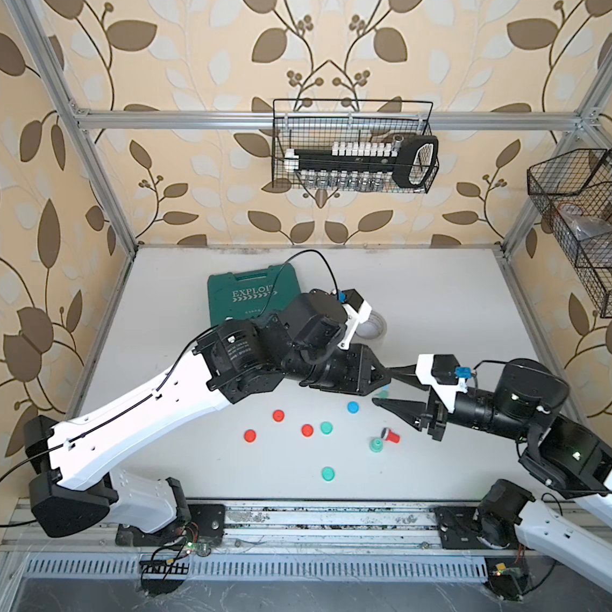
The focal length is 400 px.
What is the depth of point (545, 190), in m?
0.81
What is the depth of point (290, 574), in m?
0.71
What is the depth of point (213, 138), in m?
0.98
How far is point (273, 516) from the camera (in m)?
0.77
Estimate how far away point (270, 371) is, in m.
0.44
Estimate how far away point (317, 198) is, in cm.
113.3
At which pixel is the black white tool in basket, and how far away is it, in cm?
(412, 162), 85.3 cm
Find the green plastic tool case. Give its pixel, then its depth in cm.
(240, 291), 106.1 cm
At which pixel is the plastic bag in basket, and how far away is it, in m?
(602, 244), 0.715 m
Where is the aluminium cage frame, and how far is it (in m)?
(578, 121), 0.919 m
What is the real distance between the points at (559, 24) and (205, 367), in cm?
95.1
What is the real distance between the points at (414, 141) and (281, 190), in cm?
41.3
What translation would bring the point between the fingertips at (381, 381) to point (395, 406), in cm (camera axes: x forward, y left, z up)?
-2.7, -1.5, -3.0
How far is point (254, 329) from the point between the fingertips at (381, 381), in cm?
24.1
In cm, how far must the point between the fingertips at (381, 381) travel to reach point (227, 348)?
27.9
